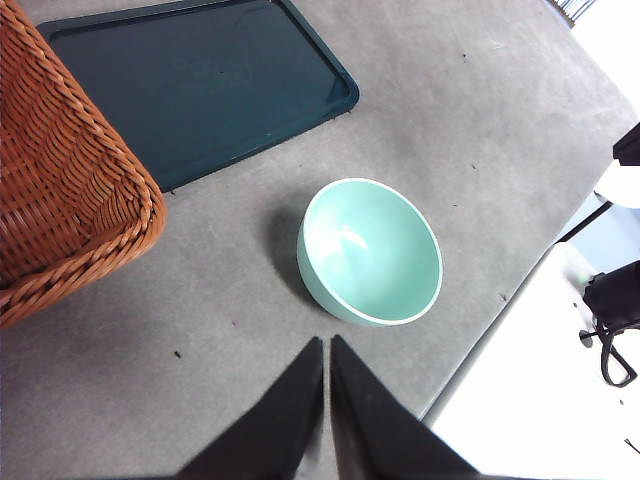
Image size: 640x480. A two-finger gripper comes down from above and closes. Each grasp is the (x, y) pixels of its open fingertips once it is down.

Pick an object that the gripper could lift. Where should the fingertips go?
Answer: [[288, 320], [324, 256]]

